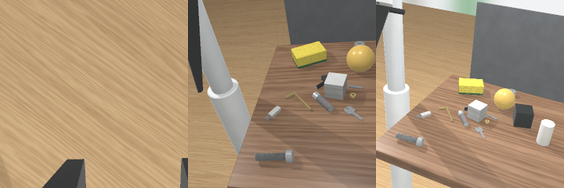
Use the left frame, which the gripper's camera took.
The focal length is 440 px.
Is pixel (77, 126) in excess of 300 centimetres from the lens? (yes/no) No
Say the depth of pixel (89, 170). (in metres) 1.176 metres
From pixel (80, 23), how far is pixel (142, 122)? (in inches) 12.9 inches
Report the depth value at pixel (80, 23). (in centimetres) 124.6 centimetres
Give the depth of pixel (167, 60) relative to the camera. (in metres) 1.247 metres
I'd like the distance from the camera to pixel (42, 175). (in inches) 45.8 inches
